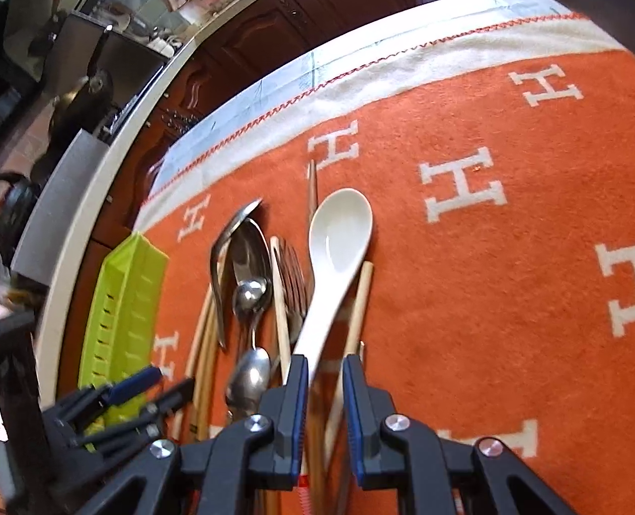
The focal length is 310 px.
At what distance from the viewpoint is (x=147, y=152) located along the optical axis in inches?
24.12

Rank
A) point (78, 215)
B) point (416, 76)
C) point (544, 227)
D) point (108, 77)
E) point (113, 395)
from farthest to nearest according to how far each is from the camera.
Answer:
point (108, 77), point (78, 215), point (416, 76), point (113, 395), point (544, 227)

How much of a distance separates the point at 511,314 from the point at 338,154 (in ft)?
0.54

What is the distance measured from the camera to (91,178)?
51.2cm

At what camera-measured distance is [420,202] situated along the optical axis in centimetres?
16.8

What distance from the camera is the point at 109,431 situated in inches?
5.17

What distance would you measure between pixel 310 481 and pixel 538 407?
0.11m

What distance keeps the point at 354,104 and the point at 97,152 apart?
60.5 cm

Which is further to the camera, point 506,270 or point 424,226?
point 424,226

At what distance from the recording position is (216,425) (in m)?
0.18

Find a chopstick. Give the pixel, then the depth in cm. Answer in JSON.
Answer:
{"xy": [356, 309], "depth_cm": 15.8}

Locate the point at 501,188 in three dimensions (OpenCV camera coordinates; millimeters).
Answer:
(98, -39, 142)

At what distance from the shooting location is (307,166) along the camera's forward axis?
0.24 m

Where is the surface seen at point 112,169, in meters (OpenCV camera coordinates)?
(-0.413, -0.187, 0.507)

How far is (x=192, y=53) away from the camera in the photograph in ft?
2.60

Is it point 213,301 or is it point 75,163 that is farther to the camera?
point 75,163

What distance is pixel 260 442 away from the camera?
2.78 inches

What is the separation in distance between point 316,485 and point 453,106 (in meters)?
0.25
